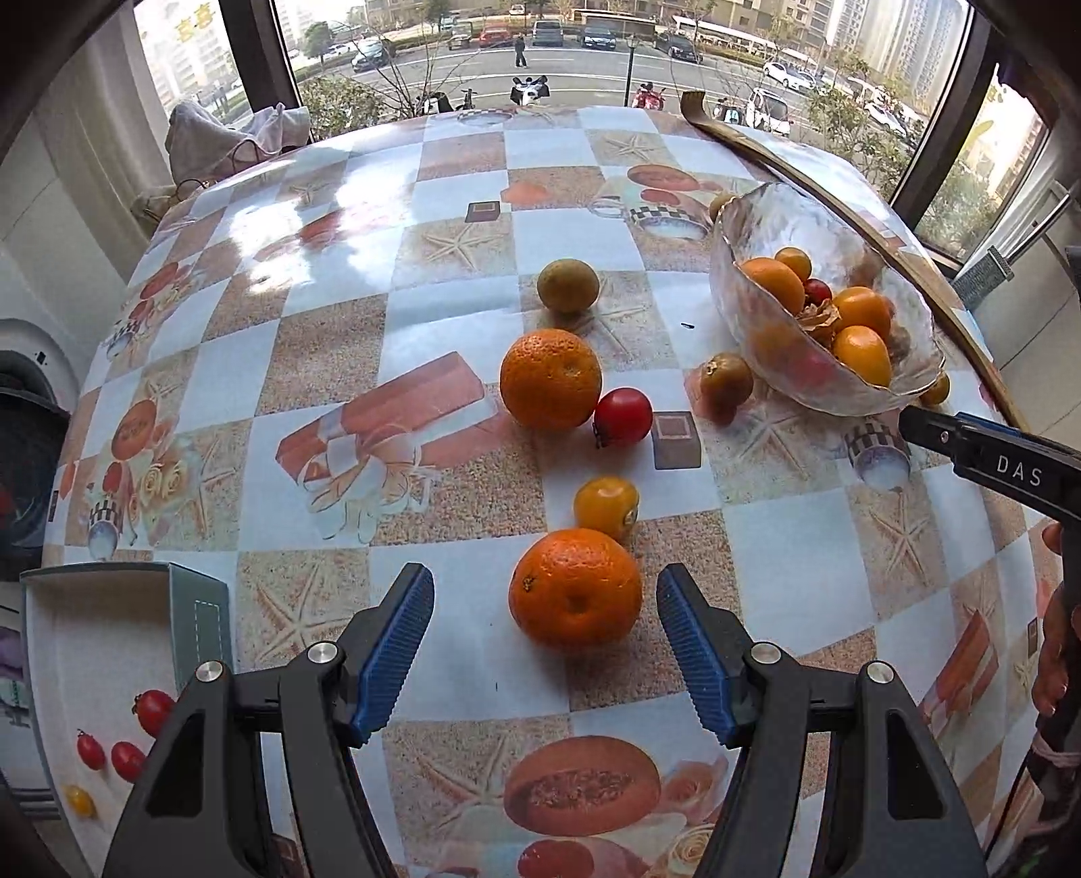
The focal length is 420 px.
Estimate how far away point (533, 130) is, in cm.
25.9
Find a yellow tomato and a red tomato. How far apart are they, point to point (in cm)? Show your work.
Yellow tomato: pixel (606, 508), depth ≈ 12.8 cm
Red tomato: pixel (623, 417), depth ≈ 14.2 cm
Gap across the image ≈ 3.1 cm
Depth gap = 14.2 − 12.8 = 1.4 cm
Total distance = √(gap across the image² + depth gap²) = √(3.1² + 1.4²) = 3.4 cm
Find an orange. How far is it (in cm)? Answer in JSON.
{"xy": [574, 588], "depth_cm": 10.5}
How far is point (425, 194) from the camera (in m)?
0.226
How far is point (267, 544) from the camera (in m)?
0.139
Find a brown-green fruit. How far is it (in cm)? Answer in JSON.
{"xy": [567, 286], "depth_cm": 16.5}
